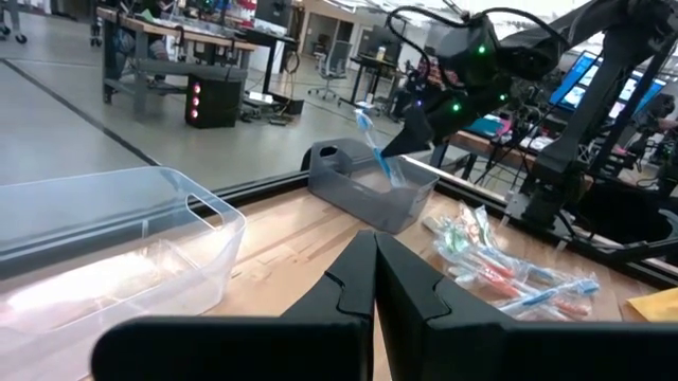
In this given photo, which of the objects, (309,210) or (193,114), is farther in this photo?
(193,114)

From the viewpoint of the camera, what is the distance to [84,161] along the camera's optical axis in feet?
7.440

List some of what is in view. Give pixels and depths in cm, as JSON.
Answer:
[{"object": "grey bin", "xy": [370, 196], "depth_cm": 52.4}]

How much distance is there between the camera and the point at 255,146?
339.9 cm

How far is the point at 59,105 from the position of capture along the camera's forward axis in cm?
301.5

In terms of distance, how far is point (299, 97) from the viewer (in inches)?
192.20

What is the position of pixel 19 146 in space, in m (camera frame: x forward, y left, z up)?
(2.215, 2.096, 0.305)

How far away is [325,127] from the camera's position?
472.5 cm

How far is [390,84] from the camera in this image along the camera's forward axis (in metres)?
5.207

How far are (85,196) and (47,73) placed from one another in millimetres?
4618

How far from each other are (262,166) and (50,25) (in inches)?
181.56

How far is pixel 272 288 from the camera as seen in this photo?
1.162 feet

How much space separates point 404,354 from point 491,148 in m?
1.859

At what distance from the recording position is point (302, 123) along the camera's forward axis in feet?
15.132

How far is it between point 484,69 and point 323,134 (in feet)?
13.151

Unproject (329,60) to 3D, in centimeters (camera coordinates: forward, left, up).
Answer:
(510.4, 16.7, 197.4)

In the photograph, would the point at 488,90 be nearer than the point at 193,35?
Yes

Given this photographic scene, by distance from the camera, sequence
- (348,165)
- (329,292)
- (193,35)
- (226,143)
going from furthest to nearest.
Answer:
(226,143) > (193,35) > (348,165) > (329,292)
